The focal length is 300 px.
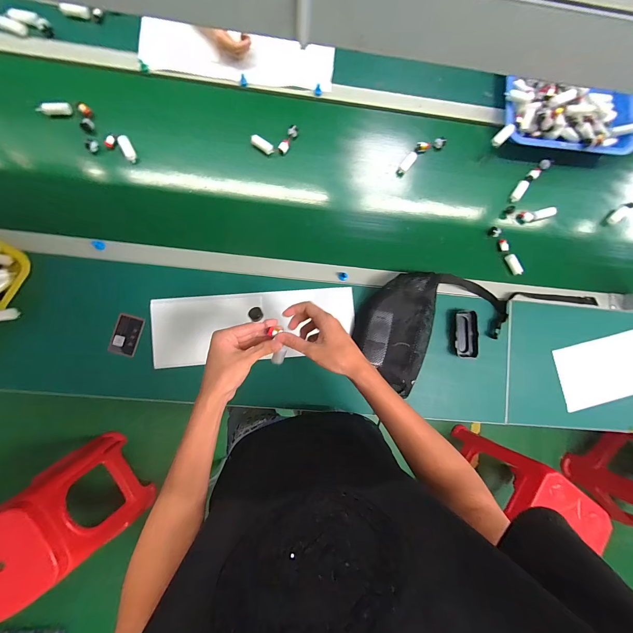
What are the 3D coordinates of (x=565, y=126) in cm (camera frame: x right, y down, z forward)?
(60.9, -46.4, 72.7)

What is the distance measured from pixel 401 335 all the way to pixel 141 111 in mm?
786

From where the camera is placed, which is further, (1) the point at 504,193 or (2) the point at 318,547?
(1) the point at 504,193

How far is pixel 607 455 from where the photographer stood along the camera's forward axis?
4.649 ft

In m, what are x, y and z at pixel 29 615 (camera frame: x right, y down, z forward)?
(-1.265, 1.320, 1.310)

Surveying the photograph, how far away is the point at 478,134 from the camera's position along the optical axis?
0.740m

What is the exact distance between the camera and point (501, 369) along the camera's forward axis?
2.313 ft

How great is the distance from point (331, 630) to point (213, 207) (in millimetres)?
751

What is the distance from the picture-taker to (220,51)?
2.248 ft

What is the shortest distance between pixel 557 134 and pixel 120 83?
1.050 metres

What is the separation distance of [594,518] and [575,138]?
44.51 inches

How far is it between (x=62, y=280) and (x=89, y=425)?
5.903ft

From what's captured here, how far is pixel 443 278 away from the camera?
0.656 meters

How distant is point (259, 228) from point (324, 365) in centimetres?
49.1

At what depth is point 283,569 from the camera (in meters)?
0.249

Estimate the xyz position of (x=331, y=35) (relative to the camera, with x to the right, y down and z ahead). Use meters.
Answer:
(0.009, -0.166, 0.175)

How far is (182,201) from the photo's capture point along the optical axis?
696 mm

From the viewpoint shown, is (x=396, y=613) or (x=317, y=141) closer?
(x=396, y=613)

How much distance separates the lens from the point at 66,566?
36.30 inches

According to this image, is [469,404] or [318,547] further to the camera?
[469,404]

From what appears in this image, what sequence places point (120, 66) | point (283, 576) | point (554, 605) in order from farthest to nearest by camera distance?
point (120, 66), point (283, 576), point (554, 605)

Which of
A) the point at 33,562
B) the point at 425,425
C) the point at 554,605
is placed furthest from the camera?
the point at 33,562

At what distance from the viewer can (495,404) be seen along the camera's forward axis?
2.320 ft
